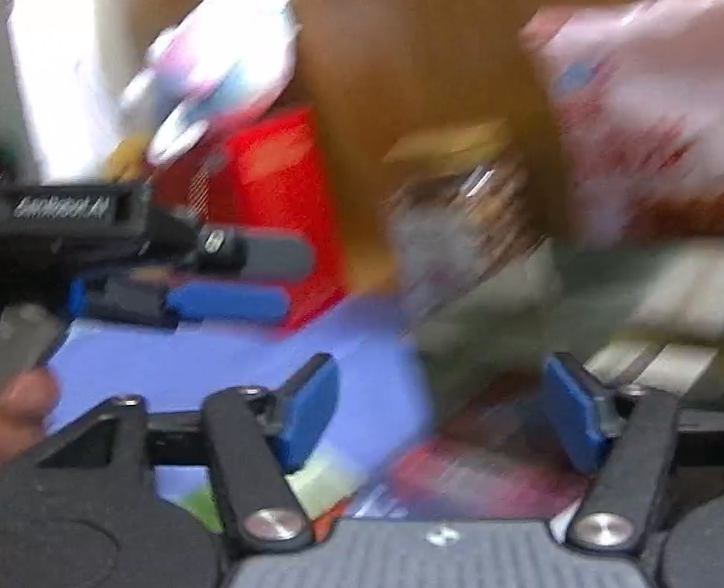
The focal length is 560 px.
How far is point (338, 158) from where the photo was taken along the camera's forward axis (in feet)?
1.800

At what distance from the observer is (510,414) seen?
0.707 ft

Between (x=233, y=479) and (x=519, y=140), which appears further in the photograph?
(x=519, y=140)

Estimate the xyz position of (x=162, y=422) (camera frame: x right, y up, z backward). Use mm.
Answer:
(-35, -22, -90)

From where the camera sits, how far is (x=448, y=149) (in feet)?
1.223

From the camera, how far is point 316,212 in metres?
0.535

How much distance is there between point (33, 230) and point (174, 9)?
0.594 meters

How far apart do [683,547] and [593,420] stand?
43mm

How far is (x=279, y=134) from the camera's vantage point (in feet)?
1.625

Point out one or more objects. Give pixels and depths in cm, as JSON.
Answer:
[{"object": "blue cloth-covered tabletop", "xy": [379, 351], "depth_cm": 43.7}, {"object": "pink-and-white printed snack bag", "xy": [701, 112], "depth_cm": 26.1}, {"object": "dark red flat packet", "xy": [492, 471], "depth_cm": 23.3}, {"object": "pastel plush toy", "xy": [222, 67], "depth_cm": 44.5}]

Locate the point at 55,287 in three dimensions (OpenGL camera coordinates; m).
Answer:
(-0.118, 0.000, -0.191)

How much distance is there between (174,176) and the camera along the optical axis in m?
0.521

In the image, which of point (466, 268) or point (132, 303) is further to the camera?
point (466, 268)

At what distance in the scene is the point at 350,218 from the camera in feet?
1.858

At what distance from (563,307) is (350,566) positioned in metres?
0.209

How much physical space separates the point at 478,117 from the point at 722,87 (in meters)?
0.213

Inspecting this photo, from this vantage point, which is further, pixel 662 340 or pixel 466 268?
pixel 466 268

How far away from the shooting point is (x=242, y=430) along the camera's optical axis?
0.275 ft
